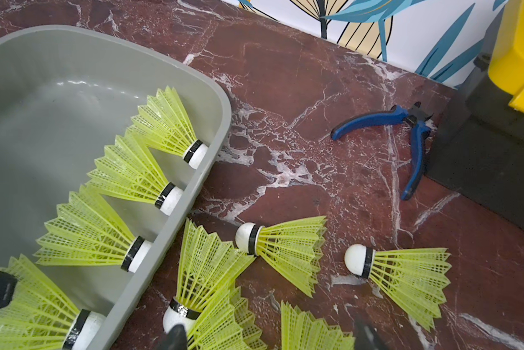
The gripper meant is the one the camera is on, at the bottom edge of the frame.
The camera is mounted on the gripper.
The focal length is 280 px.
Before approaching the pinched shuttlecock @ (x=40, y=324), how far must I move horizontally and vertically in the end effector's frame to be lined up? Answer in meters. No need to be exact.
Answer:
0.15 m to the left, 0.08 m down.
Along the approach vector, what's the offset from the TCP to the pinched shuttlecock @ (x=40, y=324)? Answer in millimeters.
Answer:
64 mm.
